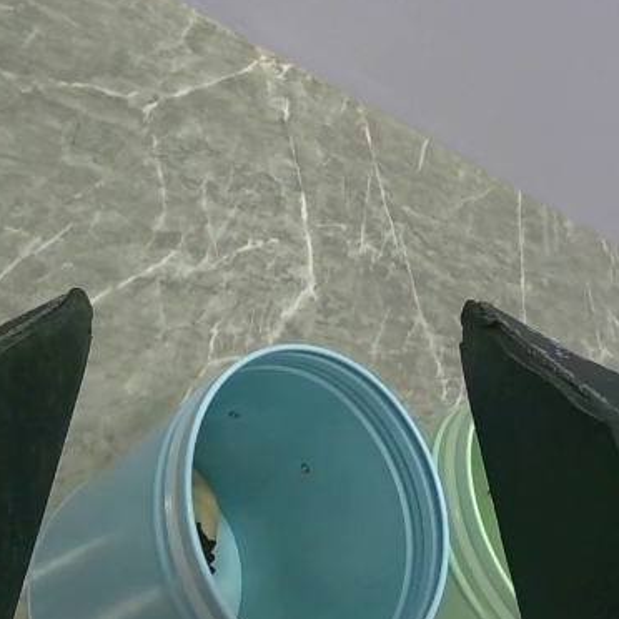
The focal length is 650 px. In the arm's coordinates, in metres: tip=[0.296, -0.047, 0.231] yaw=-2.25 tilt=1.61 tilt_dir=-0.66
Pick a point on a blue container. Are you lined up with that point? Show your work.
Blue container: at (313, 461)
Spot straight below the gripper: (4, 549)
Error right in the picture ≈ 0.098 m
Error up in the picture ≈ 0.030 m
Picture right, in the arm's axes = (cos(yaw), sin(yaw)) = (cos(-2.25), sin(-2.25)) = (-0.628, -0.778)
Picture up, in the arm's axes = (-sin(yaw), cos(yaw)) = (0.778, -0.628)
Move = error right × picture right + error up × picture up = 0.098 × (-0.628, -0.778) + 0.030 × (0.778, -0.628) = (-0.038, -0.095) m
Target = tip + move = (0.296, -0.047) + (-0.038, -0.095) = (0.258, -0.142) m
Length of the move = √((-0.038)² + (-0.095)²) = 0.102 m
Lined up (within 0.02 m)? 0.102 ≥ 0.02, so no
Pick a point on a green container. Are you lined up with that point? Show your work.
Green container: at (480, 594)
Spot straight below the gripper: (4, 549)
Error right in the picture ≈ 0.143 m
Error up in the picture ≈ -0.025 m
Picture right, in the arm's axes = (cos(yaw), sin(yaw)) = (cos(-2.25), sin(-2.25)) = (-0.628, -0.778)
Picture up, in the arm's axes = (-sin(yaw), cos(yaw)) = (0.778, -0.628)
Move = error right × picture right + error up × picture up = 0.143 × (-0.628, -0.778) + (-0.025) × (0.778, -0.628) = (-0.109, -0.096) m
Target = tip + move = (0.296, -0.047) + (-0.109, -0.096) = (0.187, -0.143) m
Length of the move = √((-0.109)² + (-0.096)²) = 0.145 m
Lined up (within 0.02 m)? 0.145 ≥ 0.02, so no
